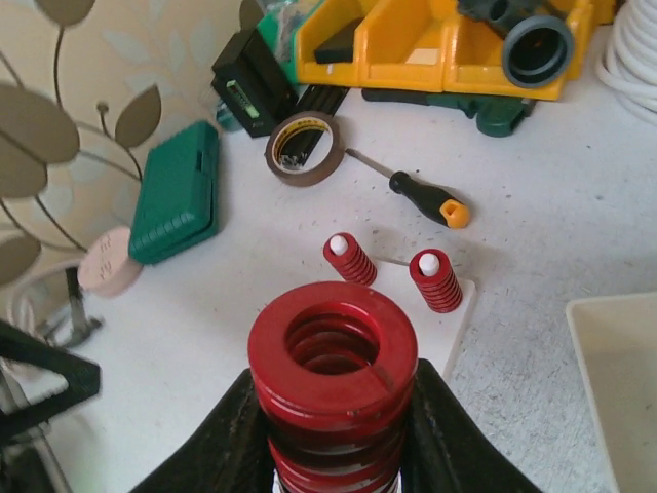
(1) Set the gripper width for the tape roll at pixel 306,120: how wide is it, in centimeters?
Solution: Close to 9.5 cm.
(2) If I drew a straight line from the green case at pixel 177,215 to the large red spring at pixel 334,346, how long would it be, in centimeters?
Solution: Roughly 44.1 cm.
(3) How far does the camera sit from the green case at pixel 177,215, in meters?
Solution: It's 0.489 m away.
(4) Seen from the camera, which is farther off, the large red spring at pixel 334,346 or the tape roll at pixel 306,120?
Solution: I think the tape roll.
